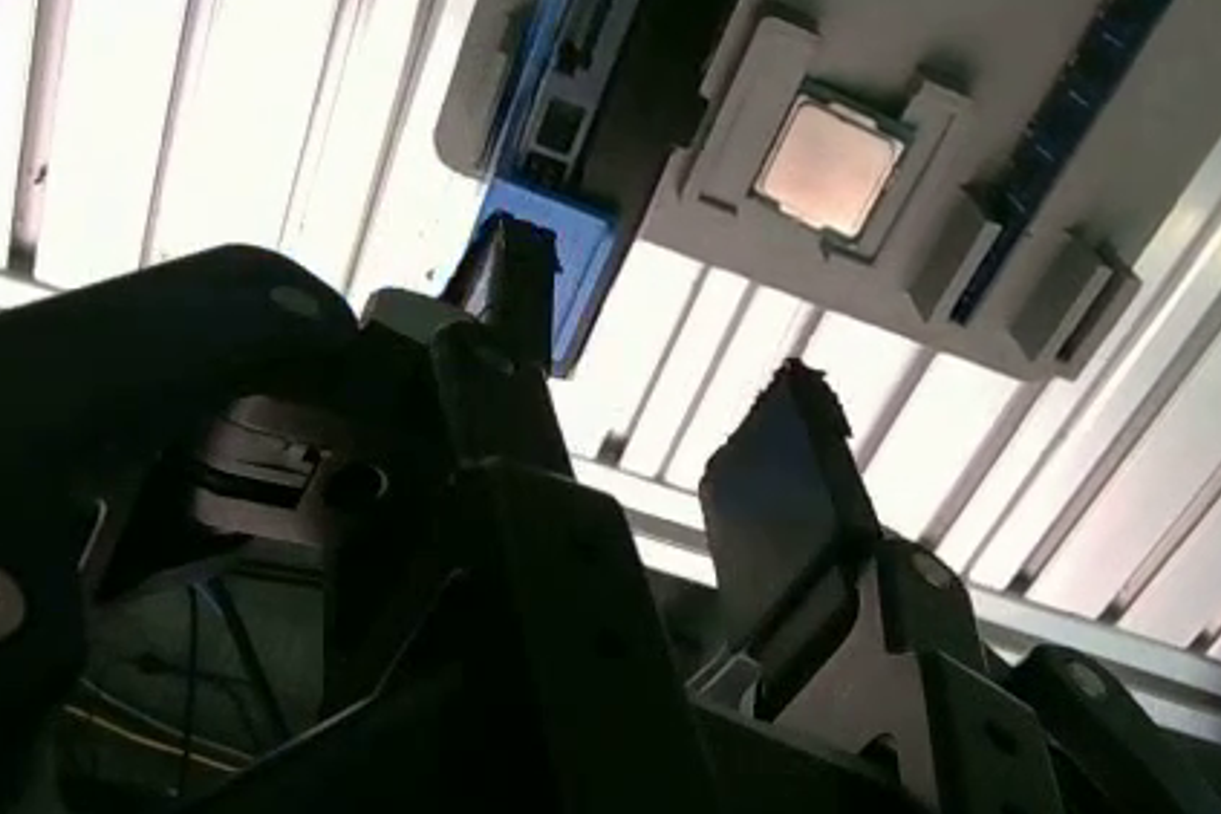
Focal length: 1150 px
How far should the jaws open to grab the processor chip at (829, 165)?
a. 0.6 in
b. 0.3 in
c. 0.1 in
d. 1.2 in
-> d
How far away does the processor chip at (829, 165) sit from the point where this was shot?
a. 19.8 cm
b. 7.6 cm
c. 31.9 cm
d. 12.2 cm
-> c
